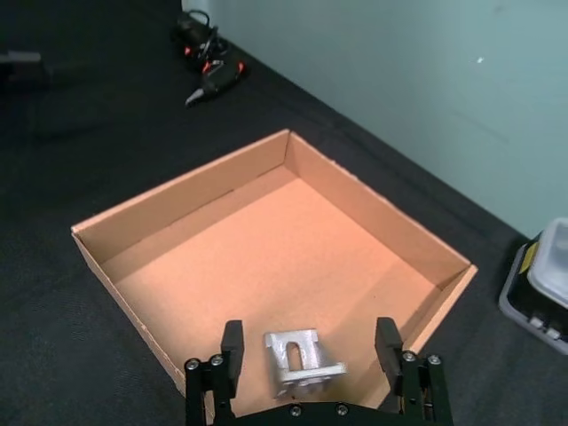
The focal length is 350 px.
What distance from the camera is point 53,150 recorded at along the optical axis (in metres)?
0.32

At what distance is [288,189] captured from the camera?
1.094 feet

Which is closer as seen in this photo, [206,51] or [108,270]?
[108,270]

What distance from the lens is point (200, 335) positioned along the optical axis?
0.750 ft

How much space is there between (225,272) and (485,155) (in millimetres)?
542

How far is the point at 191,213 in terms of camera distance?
0.29m

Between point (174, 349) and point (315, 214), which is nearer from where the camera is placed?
point (174, 349)

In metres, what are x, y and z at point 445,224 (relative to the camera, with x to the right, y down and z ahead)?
(0.160, 0.010, 0.342)

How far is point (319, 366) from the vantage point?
215 mm

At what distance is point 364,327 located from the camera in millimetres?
252

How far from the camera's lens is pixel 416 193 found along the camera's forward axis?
365 mm

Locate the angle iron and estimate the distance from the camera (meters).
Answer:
(302,358), 0.220 meters

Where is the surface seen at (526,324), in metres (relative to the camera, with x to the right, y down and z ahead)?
(0.188, 0.086, 0.268)

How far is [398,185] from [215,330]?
24.0 centimetres

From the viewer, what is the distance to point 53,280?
0.24m

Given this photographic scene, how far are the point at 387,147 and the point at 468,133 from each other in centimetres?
29.1

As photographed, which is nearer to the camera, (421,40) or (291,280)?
(291,280)

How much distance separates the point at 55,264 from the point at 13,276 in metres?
0.03
